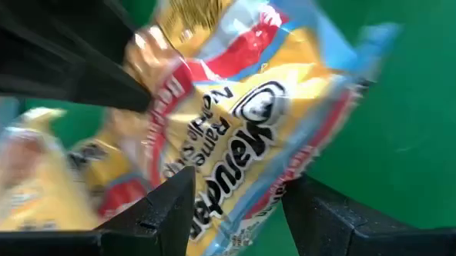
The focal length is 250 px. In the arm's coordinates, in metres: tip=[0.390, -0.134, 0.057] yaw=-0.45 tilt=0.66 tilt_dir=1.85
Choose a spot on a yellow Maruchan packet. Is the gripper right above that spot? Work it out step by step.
Yellow Maruchan packet: at (40, 203)
Where the gripper would land: (243, 180)
Error right in the picture ≈ -0.133 m
Error up in the picture ≈ -0.019 m
Picture right, in the arm's axes = (cos(yaw), sin(yaw)) = (cos(-0.45), sin(-0.45)) = (0.900, -0.435)
Picture up, in the arm's axes = (-sin(yaw), cos(yaw)) = (0.435, 0.900)
Move = error right * picture right + error up * picture up = -0.133 * (0.900, -0.435) + (-0.019) * (0.435, 0.900) = (-0.128, 0.041) m
New position = tip + move = (0.390, -0.134) + (-0.128, 0.041) = (0.262, -0.093) m
Length of the move = sqrt((-0.128)^2 + 0.041^2) = 0.134 m
Lined up (within 0.02 m)? 0.134 >= 0.02, so no
